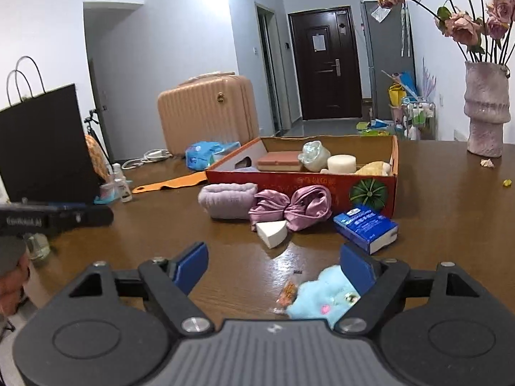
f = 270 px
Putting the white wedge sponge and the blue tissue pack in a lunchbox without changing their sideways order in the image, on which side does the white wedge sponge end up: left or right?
left
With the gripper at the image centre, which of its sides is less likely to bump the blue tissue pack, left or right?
left
